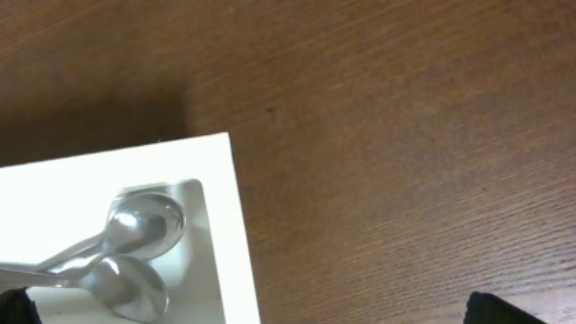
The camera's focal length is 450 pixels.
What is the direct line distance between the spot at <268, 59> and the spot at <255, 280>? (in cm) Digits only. 13.9
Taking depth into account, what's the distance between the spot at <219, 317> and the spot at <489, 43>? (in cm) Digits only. 22.3
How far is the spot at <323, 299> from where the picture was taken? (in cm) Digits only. 28.4
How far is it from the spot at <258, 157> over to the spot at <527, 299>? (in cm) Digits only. 18.0
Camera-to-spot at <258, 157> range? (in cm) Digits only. 28.0
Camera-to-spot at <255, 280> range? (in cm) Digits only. 28.5
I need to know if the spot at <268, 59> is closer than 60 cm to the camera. yes
